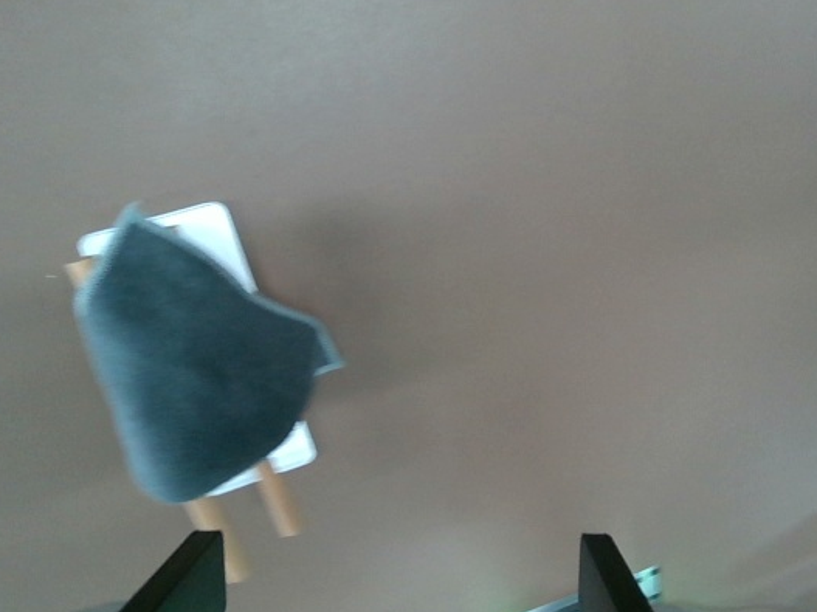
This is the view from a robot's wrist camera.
[request] The towel @ (193, 378), left of the hand or right of it?
a) left
b) right
[reply] a)
[request] How far sideways must you move the gripper to be aligned with the rods @ (281, 502)?
a) right by 11 centimeters
b) left by 11 centimeters
[reply] b)
[request] Determine the axial distance between the fingertips and the towel @ (193, 378).
a) 13 centimeters
b) 46 centimeters
c) 30 centimeters
d) 20 centimeters
[reply] d)
